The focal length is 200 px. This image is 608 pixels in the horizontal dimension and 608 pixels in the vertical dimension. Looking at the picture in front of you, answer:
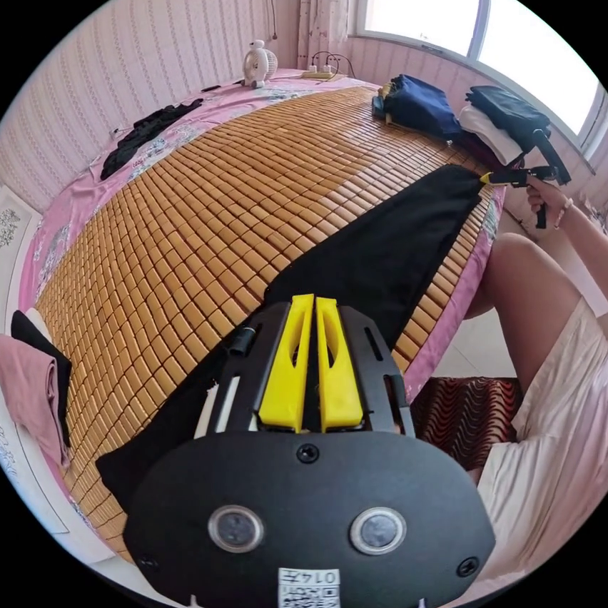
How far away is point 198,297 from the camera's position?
0.365 m

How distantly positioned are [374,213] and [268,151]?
1.377 ft

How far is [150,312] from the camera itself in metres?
0.361

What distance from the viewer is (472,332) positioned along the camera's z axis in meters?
0.996

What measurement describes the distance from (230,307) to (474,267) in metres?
0.573

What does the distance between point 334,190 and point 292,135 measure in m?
0.360

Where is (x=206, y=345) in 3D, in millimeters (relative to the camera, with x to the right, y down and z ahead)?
(-174, 74, 333)

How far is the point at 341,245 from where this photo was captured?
39.3cm

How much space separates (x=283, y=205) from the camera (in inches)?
17.72

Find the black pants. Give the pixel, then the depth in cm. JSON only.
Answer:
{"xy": [392, 246], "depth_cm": 38.2}

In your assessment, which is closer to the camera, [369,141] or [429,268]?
[429,268]

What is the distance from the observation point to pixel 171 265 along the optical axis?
0.396 metres

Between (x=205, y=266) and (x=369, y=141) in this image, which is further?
(x=369, y=141)

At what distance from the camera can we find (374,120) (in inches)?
25.00

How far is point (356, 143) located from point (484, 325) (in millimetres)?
1329

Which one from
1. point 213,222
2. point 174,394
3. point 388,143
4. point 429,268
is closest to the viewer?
point 174,394

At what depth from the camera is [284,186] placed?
47.6cm

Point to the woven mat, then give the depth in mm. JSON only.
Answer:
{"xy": [206, 210], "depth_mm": 452}

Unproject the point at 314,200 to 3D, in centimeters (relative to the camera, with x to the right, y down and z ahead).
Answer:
(2.3, -25.2, 45.0)
